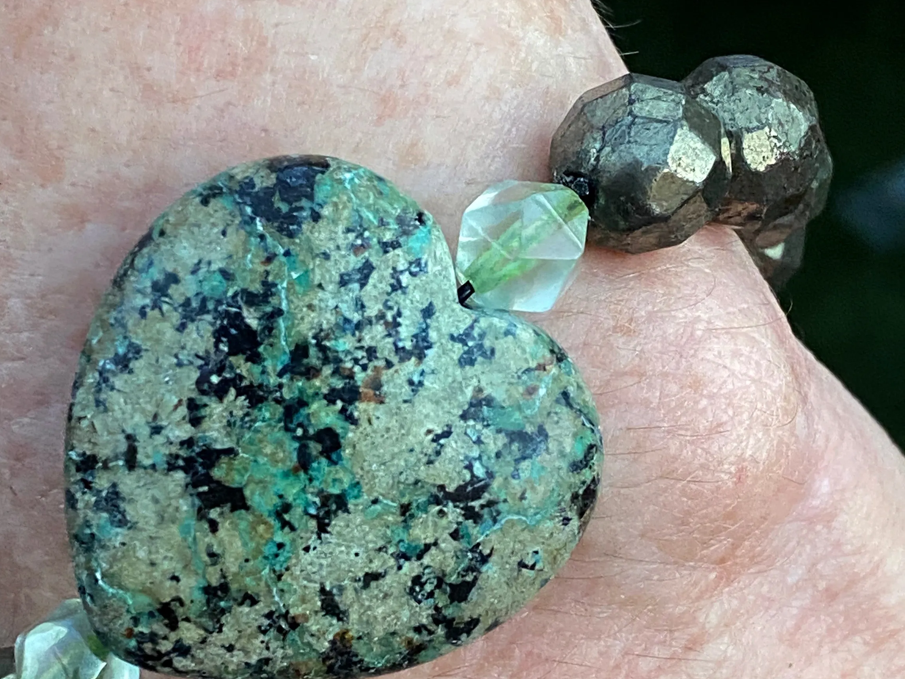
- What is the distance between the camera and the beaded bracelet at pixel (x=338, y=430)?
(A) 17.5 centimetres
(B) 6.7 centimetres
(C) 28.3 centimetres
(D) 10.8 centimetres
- (D)
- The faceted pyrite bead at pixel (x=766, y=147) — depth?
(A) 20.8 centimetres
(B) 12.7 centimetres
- (B)
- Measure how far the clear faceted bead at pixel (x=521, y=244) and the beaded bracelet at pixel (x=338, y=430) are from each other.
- 1.7 centimetres.
